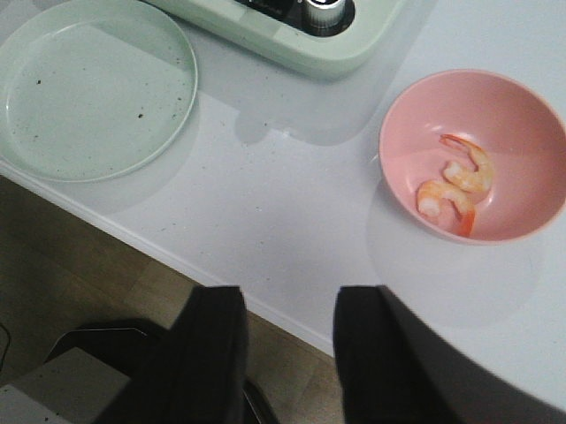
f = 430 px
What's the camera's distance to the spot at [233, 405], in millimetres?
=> approximately 76 millimetres
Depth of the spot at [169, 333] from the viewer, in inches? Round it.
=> approximately 3 inches
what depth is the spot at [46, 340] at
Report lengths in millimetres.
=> approximately 1105 millimetres
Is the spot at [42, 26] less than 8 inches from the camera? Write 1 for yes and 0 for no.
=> 0
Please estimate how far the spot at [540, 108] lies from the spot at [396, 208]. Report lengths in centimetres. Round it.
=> approximately 13 centimetres
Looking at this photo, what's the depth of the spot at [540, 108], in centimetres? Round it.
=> approximately 32 centimetres
